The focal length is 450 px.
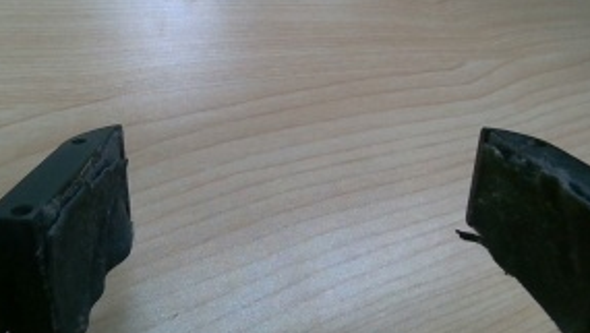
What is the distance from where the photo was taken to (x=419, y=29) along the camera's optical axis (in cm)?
22.8

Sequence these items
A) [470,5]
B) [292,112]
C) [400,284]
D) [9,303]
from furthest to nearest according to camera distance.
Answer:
[470,5]
[292,112]
[400,284]
[9,303]

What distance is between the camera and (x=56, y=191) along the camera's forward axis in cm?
6.7

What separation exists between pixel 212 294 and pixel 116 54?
9.6cm

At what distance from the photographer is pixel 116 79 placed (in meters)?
0.151

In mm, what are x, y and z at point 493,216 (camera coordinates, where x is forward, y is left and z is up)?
(94, -39, -10)

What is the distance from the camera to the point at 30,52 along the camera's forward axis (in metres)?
0.147

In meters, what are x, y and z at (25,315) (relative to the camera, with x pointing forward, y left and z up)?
(0.065, 0.041, -0.023)

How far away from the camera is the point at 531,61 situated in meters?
0.239

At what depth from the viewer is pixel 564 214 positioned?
76mm

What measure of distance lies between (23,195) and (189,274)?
0.196 ft

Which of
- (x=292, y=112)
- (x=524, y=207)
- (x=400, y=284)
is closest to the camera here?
(x=524, y=207)

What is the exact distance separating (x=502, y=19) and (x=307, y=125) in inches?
6.39

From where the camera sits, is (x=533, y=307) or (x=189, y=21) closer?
(x=533, y=307)

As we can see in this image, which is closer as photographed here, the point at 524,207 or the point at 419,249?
the point at 524,207

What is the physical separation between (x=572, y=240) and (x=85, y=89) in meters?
0.138

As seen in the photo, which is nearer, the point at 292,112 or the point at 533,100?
the point at 292,112

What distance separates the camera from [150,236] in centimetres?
12.1

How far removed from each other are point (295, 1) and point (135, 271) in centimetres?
15.1

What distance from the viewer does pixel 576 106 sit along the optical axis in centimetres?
22.3

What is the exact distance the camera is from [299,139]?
15.9 centimetres

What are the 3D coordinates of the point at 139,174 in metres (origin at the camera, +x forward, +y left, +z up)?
(0.131, 0.047, -0.002)

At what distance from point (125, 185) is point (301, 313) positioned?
58 mm
